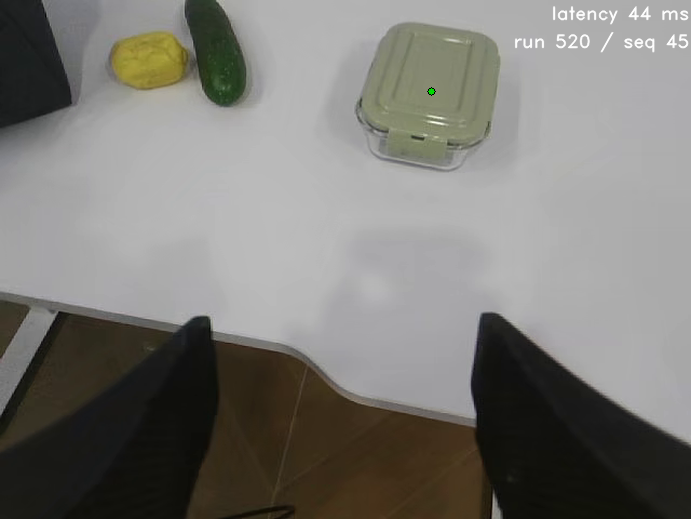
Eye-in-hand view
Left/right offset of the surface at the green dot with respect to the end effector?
Right by 0.077 m

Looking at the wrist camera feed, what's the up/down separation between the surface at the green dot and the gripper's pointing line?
Up by 0.006 m

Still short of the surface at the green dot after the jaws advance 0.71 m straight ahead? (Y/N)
N

